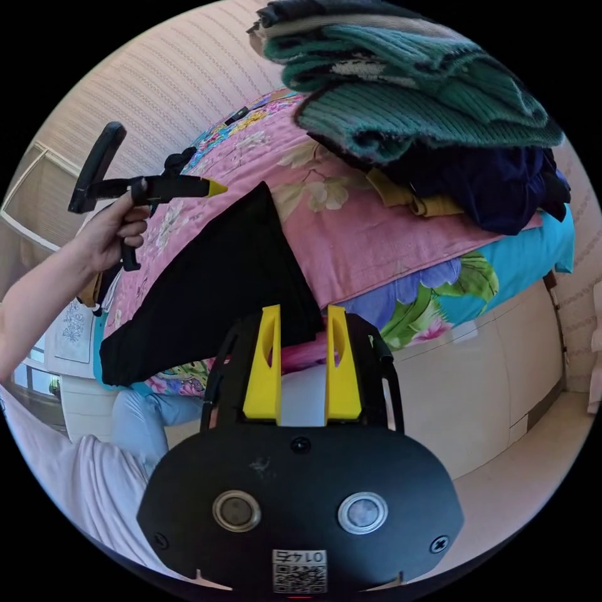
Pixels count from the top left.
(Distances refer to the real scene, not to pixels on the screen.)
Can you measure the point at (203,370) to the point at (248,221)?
10.6 inches
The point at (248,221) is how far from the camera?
9.4 inches
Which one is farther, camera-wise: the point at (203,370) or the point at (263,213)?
The point at (203,370)
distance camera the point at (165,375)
12.6 inches
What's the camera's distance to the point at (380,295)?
6.4 inches
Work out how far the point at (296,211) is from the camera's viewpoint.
8.4 inches
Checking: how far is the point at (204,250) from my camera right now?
10.5 inches
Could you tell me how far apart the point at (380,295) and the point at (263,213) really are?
7.7 inches
